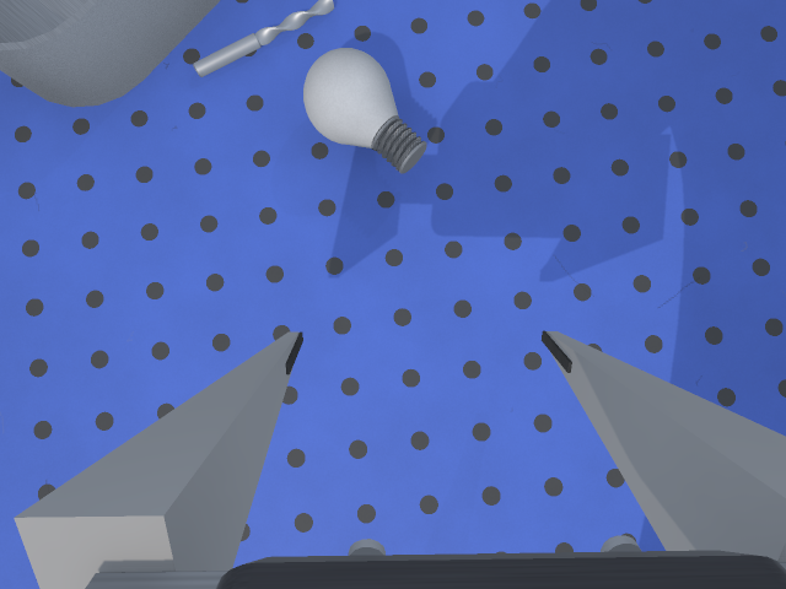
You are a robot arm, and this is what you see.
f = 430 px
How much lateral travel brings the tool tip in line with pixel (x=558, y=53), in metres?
0.069 metres to the right or so.
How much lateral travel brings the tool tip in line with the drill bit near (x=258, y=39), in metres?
0.072 metres to the left or so.
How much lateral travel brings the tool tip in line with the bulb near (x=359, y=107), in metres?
0.024 metres to the left or so.
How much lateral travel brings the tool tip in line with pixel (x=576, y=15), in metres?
0.078 metres to the right or so.
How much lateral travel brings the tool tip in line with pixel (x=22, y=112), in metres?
0.184 metres to the left or so.
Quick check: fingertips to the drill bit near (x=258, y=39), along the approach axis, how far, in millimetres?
Roughly 82 millimetres.
